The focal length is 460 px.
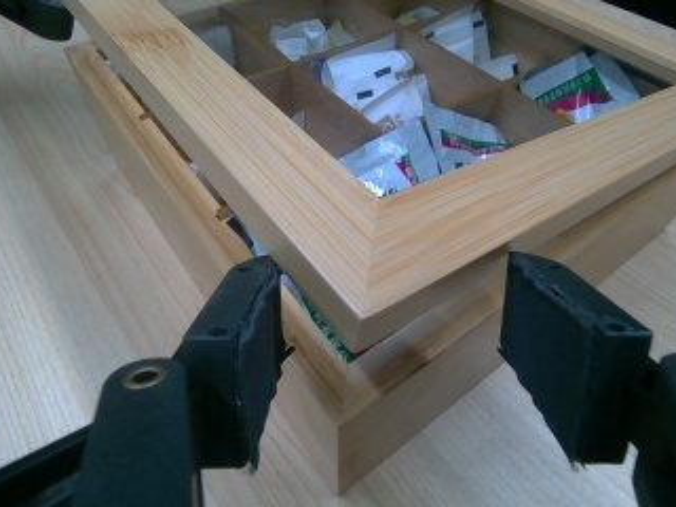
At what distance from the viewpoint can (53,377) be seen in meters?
0.197

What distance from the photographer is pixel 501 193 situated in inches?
4.26

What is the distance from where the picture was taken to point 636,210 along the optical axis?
0.178 meters

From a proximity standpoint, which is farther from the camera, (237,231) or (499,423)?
(499,423)

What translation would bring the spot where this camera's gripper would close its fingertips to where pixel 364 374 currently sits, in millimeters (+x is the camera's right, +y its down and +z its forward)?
(-6, 25, 7)

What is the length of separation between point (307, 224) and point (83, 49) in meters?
0.198

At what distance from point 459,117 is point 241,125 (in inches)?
4.15

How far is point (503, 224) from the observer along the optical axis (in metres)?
0.097

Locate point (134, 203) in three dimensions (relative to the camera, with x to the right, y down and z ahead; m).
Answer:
(-0.114, -0.028, 0.262)

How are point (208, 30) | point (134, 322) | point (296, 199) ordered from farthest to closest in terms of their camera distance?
point (208, 30)
point (134, 322)
point (296, 199)

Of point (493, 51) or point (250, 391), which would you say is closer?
point (250, 391)

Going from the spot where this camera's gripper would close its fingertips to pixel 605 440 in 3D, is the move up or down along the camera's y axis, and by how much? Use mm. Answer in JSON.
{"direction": "down", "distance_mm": 23}

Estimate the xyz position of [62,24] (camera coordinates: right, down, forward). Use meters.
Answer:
(-0.133, -0.111, 0.226)

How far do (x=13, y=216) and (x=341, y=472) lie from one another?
0.229 metres

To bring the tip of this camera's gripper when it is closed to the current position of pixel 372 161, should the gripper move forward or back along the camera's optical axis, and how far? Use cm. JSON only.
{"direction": "forward", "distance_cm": 5.3}

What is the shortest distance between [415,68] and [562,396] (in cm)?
20.9

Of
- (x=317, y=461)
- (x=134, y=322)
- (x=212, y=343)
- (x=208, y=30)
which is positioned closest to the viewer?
(x=212, y=343)

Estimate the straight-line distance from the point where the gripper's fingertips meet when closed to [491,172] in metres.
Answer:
0.039

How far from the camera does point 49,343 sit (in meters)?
0.207

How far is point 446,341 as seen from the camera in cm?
11.1

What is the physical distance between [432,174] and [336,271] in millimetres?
91

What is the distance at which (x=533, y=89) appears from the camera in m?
0.208

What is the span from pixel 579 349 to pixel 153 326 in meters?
0.188

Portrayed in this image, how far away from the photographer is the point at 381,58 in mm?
235

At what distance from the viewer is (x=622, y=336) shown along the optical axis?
0.066 meters

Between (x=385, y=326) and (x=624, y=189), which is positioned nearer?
(x=385, y=326)

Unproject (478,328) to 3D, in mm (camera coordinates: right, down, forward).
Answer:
(38, 20, 122)
